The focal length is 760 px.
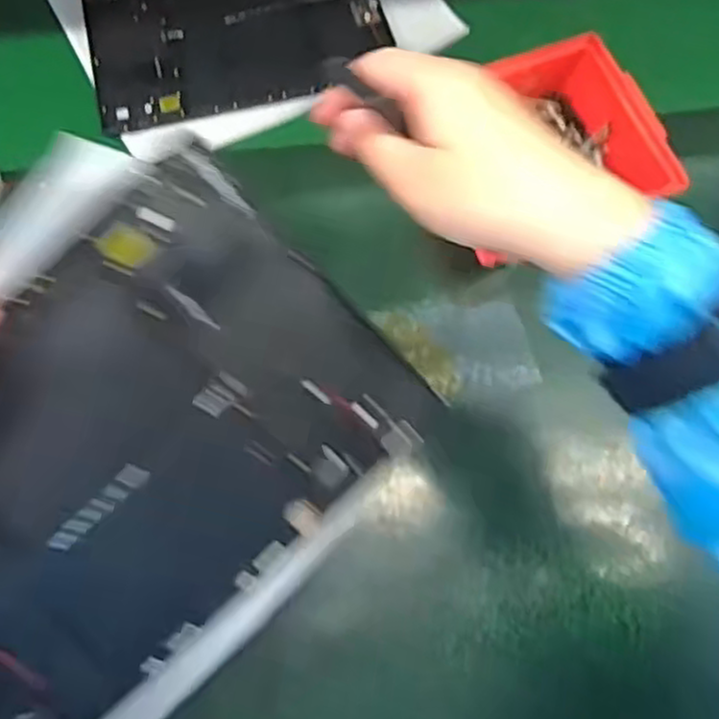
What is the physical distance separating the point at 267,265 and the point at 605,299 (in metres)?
0.128

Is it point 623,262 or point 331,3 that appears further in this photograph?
point 331,3

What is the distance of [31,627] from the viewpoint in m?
0.335

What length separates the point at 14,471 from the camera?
322 millimetres

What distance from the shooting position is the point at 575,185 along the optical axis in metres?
0.269

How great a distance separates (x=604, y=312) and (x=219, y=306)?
146 millimetres

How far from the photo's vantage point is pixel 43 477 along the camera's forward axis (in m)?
0.329

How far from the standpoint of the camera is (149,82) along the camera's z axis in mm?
537

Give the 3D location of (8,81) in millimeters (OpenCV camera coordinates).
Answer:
(-265, -208, 512)

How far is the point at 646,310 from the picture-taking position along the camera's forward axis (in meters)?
0.270

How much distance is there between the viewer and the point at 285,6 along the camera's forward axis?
566 millimetres

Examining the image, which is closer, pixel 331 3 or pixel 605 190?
pixel 605 190

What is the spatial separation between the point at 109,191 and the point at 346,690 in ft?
1.037

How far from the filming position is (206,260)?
306 millimetres

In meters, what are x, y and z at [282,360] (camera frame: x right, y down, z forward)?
(-0.033, -0.002, 0.318)

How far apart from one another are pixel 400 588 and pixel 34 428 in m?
0.242

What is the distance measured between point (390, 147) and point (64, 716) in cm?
26.9

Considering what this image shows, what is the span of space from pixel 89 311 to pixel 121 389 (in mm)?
39

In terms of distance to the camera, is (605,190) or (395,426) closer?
(605,190)

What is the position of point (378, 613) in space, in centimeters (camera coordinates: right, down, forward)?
(0.7, 13.6, 47.4)

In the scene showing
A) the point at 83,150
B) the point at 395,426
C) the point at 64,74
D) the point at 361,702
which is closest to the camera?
the point at 83,150

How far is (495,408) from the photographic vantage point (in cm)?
52.3

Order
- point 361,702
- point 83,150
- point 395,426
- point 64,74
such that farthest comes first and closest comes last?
point 64,74 > point 361,702 > point 395,426 > point 83,150
